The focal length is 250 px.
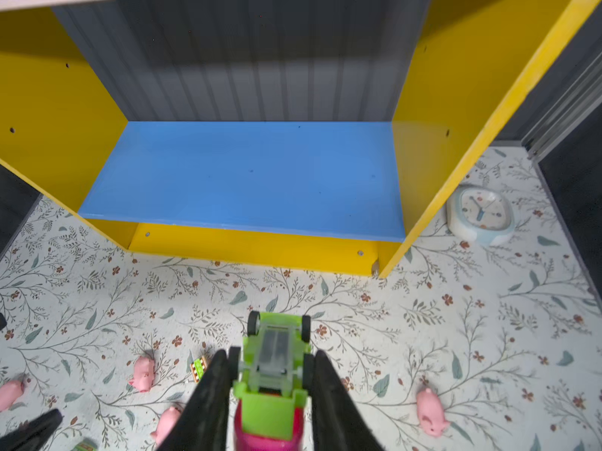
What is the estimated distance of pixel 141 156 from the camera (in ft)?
1.353

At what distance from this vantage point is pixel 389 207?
1.172ft

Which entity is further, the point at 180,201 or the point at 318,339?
the point at 318,339

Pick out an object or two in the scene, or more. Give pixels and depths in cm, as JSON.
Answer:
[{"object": "green car", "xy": [271, 351], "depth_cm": 8.6}, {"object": "shelf", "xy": [247, 176], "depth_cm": 38.7}]

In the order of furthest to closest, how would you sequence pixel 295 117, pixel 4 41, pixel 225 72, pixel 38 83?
1. pixel 295 117
2. pixel 225 72
3. pixel 38 83
4. pixel 4 41

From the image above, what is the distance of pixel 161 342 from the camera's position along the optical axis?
41.1 cm

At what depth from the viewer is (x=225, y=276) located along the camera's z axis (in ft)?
1.520

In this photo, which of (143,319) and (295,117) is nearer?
(143,319)

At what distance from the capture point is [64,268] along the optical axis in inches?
18.57

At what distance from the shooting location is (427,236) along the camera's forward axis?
493 millimetres

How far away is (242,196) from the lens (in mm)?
371

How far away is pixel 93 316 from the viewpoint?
42.9 cm

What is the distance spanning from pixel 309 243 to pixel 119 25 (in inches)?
20.93

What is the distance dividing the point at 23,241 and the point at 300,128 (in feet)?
2.142

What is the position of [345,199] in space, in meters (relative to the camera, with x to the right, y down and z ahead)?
(0.060, -0.034, 0.365)

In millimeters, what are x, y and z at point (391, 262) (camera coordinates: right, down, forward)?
(132, 52, 400)

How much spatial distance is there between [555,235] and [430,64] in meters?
0.400

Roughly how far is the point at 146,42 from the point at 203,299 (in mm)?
483
